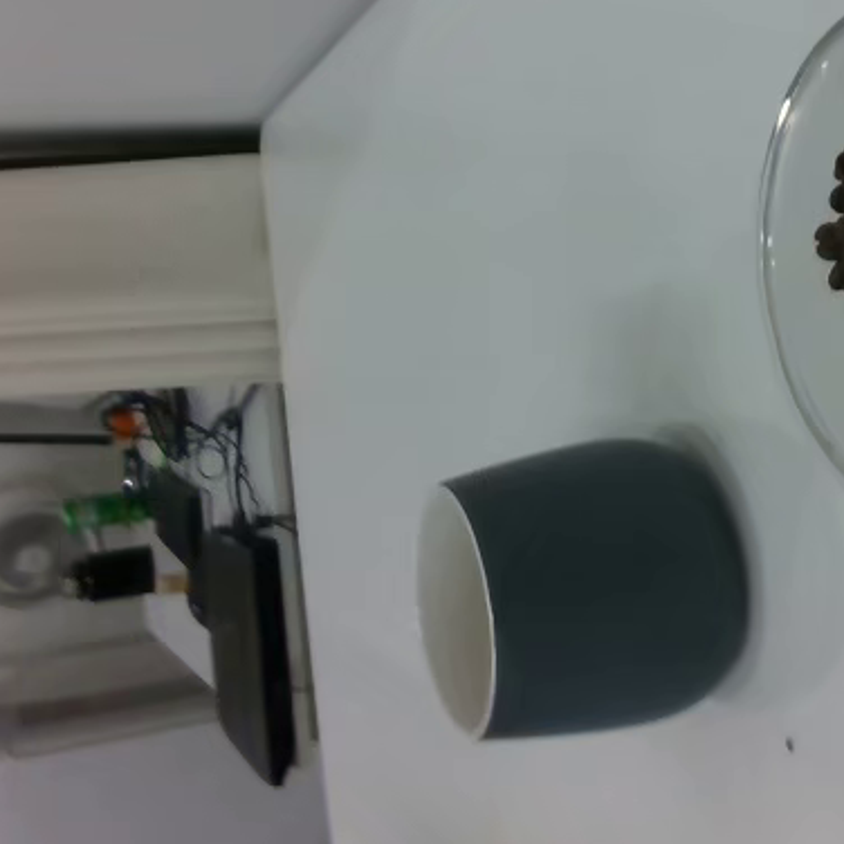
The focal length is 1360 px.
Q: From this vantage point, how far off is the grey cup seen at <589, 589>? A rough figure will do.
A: 40 centimetres
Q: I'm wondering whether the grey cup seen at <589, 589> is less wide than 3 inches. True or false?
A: false
